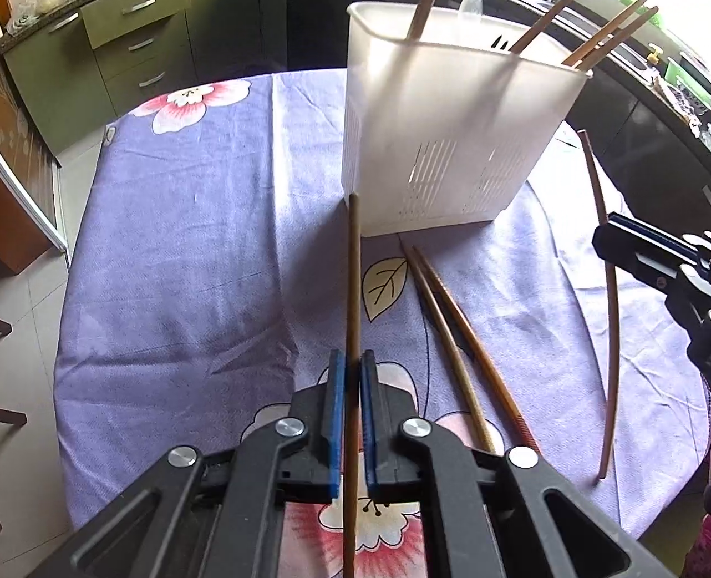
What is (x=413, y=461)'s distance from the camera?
73mm

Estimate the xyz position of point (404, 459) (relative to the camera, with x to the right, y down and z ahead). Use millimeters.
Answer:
(12, 40, 73)

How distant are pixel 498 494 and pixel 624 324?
27.8 centimetres

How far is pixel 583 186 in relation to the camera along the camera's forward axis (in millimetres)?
318

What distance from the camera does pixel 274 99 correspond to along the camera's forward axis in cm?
33.0

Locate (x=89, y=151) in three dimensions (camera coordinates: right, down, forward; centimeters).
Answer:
(-135.3, -68.5, 123.2)

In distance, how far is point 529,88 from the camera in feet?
0.47

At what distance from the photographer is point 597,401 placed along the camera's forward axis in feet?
0.68

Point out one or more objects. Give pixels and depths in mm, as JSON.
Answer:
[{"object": "bench", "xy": [176, 258], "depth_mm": 233}]

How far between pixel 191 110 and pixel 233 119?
6.4 centimetres

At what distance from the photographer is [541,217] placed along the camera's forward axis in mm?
280

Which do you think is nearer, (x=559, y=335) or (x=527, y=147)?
(x=527, y=147)

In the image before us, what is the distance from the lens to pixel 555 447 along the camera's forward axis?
0.632 ft

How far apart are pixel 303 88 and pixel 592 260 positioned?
14.22 inches

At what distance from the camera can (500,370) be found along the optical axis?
0.710 ft

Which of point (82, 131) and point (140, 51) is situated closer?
point (140, 51)

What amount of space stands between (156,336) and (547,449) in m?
0.28

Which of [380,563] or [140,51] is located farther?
[140,51]
